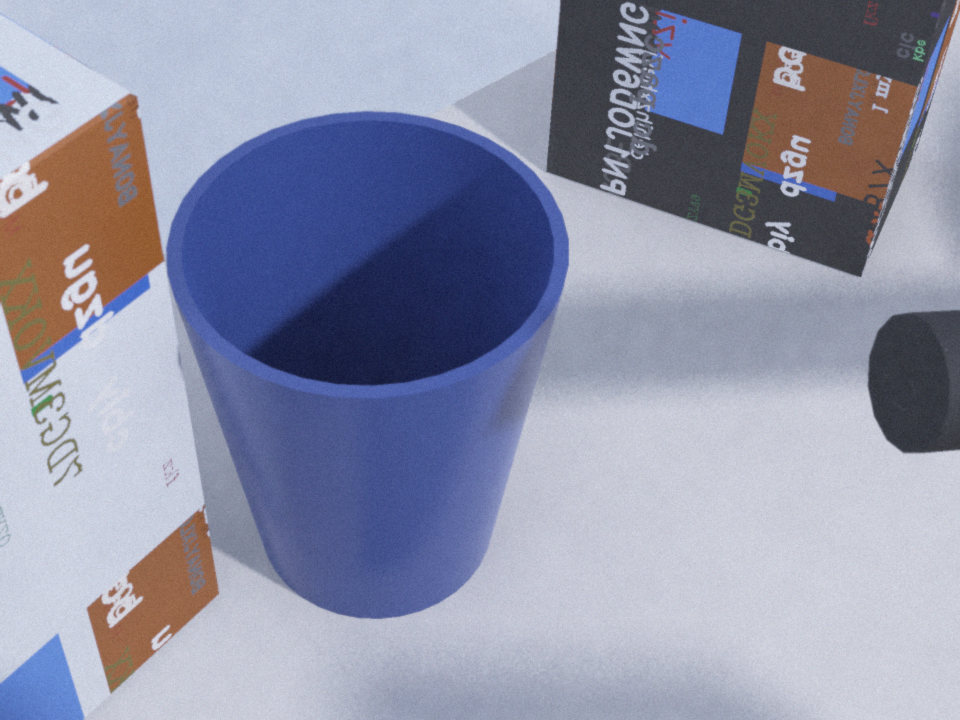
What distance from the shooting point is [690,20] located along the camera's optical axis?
1.369 feet

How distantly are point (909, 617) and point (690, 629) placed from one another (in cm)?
5.2

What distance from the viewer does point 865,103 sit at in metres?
0.412

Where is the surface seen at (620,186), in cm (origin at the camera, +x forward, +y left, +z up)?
(46.8, -4.0, 4.9)

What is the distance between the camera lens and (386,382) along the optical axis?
0.398m

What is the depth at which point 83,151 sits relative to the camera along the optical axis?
264 millimetres

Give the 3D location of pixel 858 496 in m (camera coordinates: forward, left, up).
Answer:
(0.405, -0.093, -0.034)

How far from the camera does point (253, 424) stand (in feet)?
1.048

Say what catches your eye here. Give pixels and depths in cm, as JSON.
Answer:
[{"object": "cup", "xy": [370, 302], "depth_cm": 38.2}]

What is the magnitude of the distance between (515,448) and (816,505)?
90mm

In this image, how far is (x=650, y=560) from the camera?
0.391 m

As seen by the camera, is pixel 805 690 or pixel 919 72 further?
pixel 919 72

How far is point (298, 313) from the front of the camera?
37.6cm

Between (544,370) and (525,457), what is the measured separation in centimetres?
2.9

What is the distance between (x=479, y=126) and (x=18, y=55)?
232mm

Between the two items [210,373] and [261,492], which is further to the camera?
[261,492]

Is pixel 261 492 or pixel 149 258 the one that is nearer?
pixel 149 258

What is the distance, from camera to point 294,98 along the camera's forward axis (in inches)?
67.66
